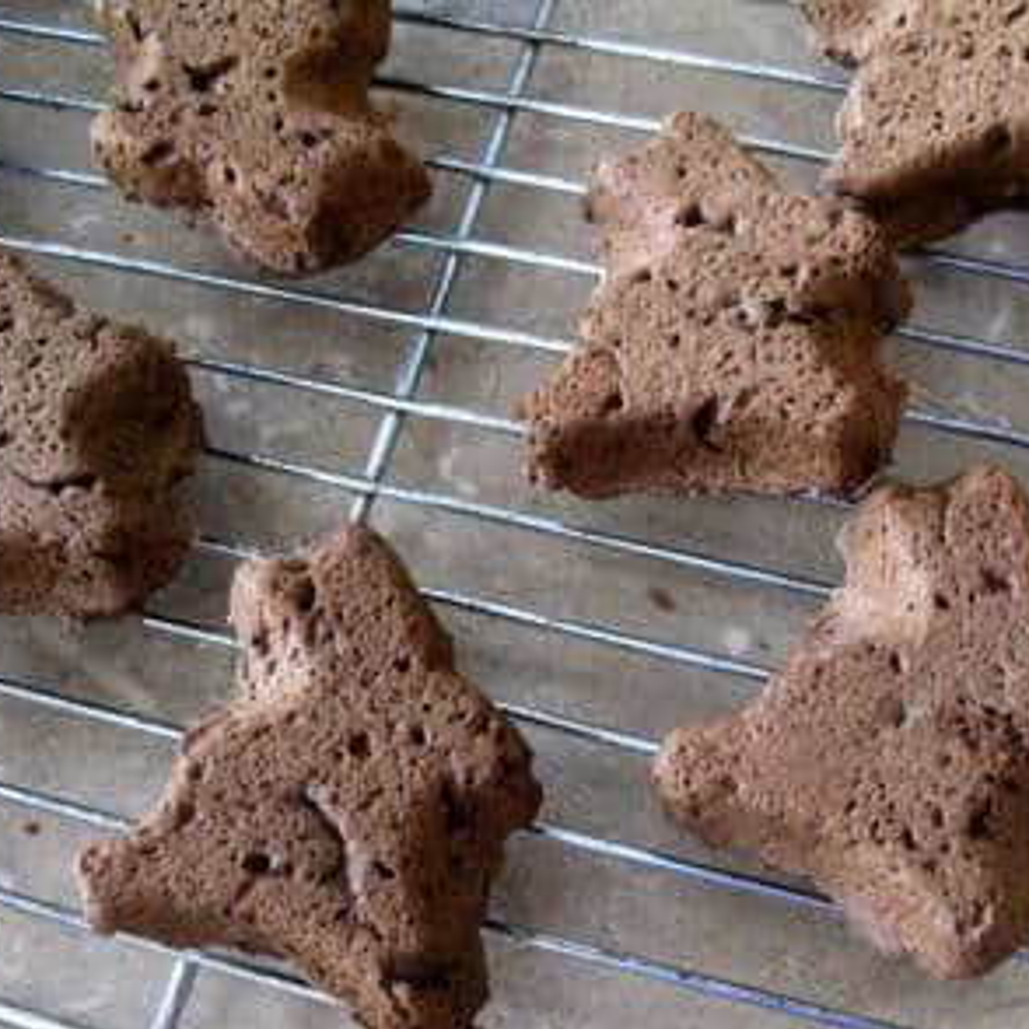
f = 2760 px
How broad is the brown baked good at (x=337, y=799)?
approximately 63mm
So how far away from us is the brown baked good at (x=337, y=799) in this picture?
approximately 374mm
